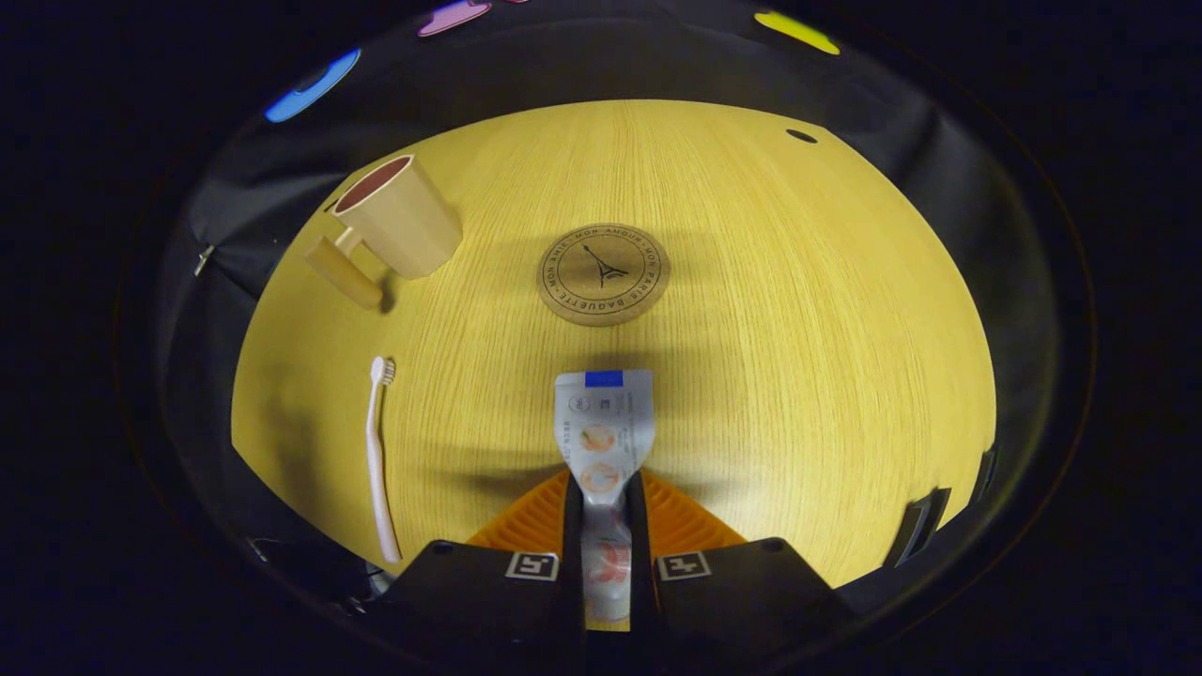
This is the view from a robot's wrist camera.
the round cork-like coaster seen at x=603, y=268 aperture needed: 9.4 centimeters
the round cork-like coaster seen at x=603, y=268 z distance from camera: 20.9 centimeters
